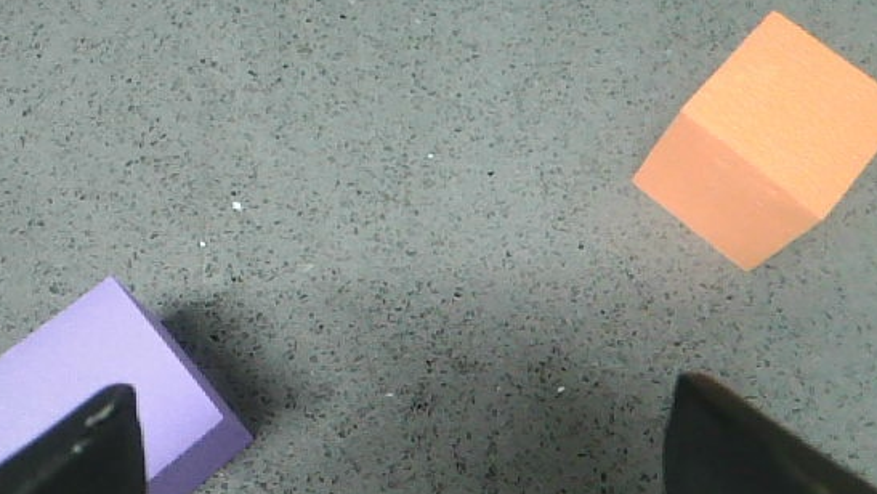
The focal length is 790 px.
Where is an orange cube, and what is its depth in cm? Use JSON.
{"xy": [765, 149], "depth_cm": 27.6}
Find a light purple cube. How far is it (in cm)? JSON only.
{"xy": [106, 339], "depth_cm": 24.5}
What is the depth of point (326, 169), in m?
0.334
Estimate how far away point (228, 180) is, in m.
0.330
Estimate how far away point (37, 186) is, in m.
0.326
